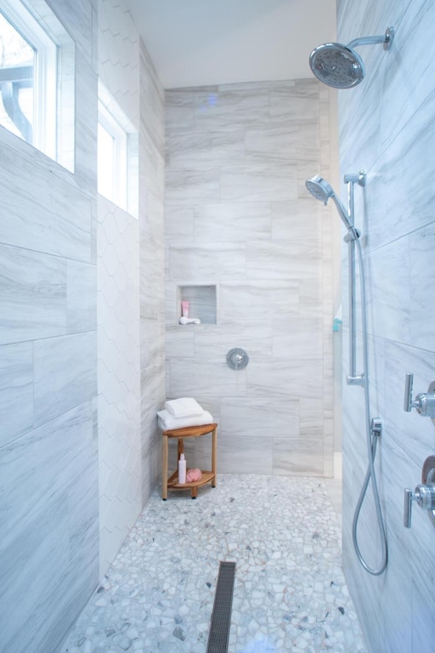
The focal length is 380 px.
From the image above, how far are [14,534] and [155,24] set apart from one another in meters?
2.49

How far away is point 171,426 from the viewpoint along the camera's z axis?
7.97 feet

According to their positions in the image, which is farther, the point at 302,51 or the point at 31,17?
the point at 302,51

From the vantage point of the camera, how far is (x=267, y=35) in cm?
211

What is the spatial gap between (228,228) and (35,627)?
227 cm

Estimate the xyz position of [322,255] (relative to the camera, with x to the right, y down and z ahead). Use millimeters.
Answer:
(747, -511, 2647)

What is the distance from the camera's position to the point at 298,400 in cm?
273

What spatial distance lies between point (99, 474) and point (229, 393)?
1.23 meters

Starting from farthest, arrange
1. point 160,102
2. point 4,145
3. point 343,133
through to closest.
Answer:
point 160,102 → point 343,133 → point 4,145

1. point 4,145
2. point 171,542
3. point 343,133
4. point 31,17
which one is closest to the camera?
point 4,145

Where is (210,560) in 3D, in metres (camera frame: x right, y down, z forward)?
(-0.03, 1.10, 1.91)

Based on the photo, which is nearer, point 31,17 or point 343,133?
point 31,17

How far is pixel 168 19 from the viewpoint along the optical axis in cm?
200

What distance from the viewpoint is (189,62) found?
2.38 m

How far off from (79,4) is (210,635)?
2.46m

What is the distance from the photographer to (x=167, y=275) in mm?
2780

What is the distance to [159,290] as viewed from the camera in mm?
2664

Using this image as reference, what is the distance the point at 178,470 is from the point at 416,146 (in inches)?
88.5

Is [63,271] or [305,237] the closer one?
[63,271]

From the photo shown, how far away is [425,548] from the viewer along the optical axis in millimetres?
903

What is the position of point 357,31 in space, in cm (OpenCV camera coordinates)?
(52, -110, 132)

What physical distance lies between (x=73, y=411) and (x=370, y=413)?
3.50 feet

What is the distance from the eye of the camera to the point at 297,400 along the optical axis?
2.73 m
